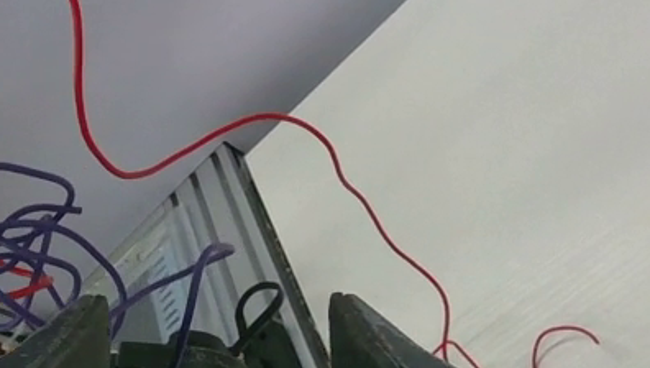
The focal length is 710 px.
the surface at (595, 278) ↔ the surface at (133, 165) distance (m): 0.42
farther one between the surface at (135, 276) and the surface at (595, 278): surface at (135, 276)
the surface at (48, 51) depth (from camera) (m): 0.56
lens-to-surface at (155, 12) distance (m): 0.57
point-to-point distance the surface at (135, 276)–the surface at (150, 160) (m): 0.11
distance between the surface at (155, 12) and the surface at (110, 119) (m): 0.11
